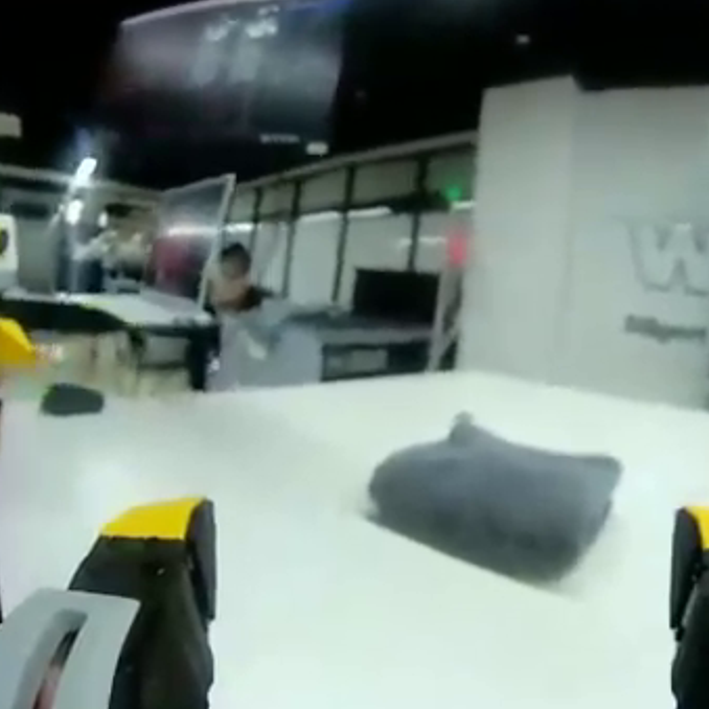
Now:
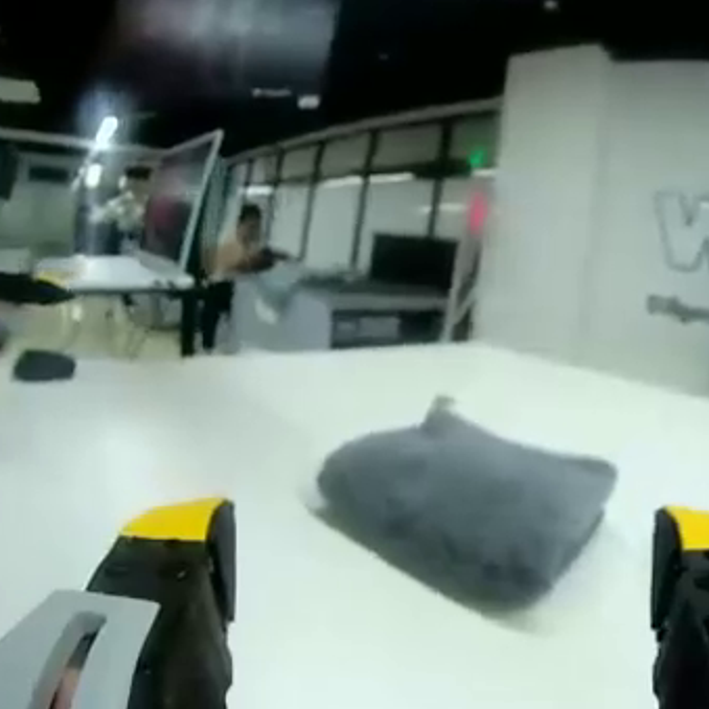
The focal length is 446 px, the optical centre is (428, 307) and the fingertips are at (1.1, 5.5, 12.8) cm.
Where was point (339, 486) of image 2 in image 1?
[388, 492]
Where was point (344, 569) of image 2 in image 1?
[398, 563]
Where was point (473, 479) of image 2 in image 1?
[502, 477]
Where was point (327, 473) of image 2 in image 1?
[376, 482]
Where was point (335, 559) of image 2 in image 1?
[390, 554]
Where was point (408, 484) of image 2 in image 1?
[448, 485]
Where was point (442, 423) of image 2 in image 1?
[467, 434]
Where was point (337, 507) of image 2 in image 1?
[387, 509]
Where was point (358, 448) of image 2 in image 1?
[400, 459]
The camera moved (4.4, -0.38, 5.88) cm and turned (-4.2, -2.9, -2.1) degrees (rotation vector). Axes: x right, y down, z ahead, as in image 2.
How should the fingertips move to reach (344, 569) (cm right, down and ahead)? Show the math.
Match in image 1: (398, 563)
Lens distortion: too large to triangulate
Depth ≈ 26.0 cm
Right of the camera ≈ -5.7 cm
Down from the camera ≈ 17.8 cm
Offset = (right, down, depth) − fingertips = (-5.7, 17.8, 26.0) − (1.1, 5.5, 12.8) = (-6.8, 12.3, 13.2) cm
Would closing now pinch that exact spot? no
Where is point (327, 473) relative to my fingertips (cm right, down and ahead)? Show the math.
Match in image 1: (376, 482)
Lens distortion: small
Without the rotation = (376, 482) rotated by (4.2, 2.9, 2.1) degrees = (394, 443)
Parallax in x = 394 − 327 = 67 px
Pixels from centre = 394 − 428 = -34 px
Depth = (focal length × move right − pixels from centre × move ahead) ÷ parallax = (446 × 4.4 − (-34) × 5.88) ÷ 67 = (1962.4 − (-199.92)) ÷ 67 = 2162.32 ÷ 67 = 32.3 cm
Right of the camera ≈ -7.8 cm
Down from the camera ≈ 12.9 cm
Offset = (right, down, depth) − fingertips = (-7.8, 12.9, 32.3) − (1.1, 5.5, 12.8) = (-8.9, 7.4, 19.5) cm
Would closing now pinch that exact spot? no
